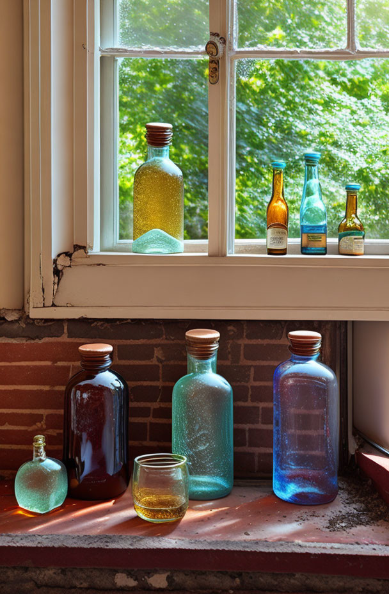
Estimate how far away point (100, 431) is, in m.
2.039
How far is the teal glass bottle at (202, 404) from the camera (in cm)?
205.9
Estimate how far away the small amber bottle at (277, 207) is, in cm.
216.2
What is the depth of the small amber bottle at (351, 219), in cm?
216.1
